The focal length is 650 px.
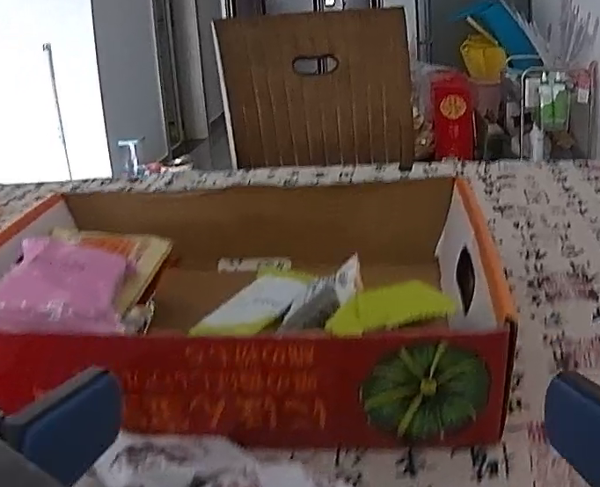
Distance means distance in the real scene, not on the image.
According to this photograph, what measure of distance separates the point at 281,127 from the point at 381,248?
0.825m

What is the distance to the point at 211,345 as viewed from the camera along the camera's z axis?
28.8cm

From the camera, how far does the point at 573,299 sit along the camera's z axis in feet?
1.395

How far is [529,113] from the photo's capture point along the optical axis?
201.8 cm

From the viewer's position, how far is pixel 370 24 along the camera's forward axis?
1.286 meters

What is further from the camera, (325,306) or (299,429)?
(325,306)

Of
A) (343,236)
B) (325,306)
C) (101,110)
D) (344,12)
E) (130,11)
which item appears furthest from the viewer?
(130,11)

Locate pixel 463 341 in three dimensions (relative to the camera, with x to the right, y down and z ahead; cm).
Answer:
(6.9, 4.2, 27.2)

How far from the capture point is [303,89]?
1.280 meters

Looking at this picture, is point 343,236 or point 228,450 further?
point 343,236

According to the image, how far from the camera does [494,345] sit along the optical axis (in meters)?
0.272

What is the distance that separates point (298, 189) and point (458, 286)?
0.148 meters

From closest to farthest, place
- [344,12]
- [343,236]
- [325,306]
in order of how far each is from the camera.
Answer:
[325,306] < [343,236] < [344,12]

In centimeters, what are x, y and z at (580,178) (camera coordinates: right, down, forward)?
(30.9, -7.1, 67.7)

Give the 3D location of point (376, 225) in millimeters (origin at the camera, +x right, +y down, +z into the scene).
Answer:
(58, -14, 495)

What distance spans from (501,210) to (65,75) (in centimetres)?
264.9

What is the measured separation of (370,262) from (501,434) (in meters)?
0.230

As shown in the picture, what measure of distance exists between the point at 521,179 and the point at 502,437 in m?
0.436

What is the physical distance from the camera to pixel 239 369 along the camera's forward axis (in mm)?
292

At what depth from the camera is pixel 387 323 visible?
0.279 m

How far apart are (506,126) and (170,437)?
2.183 m

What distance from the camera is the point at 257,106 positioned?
127.2 cm

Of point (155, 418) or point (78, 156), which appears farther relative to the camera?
point (78, 156)
